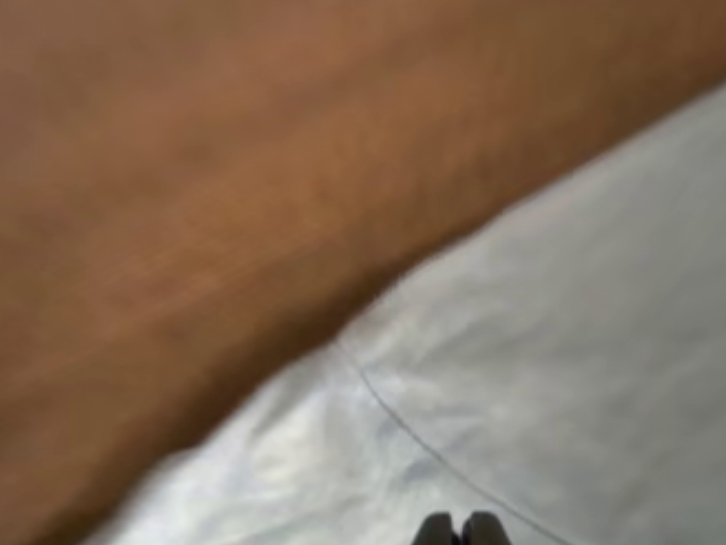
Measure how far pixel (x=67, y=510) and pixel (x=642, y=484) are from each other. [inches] ~6.0 in.
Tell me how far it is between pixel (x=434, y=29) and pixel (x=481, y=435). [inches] ~4.5 in.
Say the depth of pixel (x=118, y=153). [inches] ~8.2 in.
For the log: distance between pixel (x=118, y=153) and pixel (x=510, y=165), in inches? ~4.2 in.
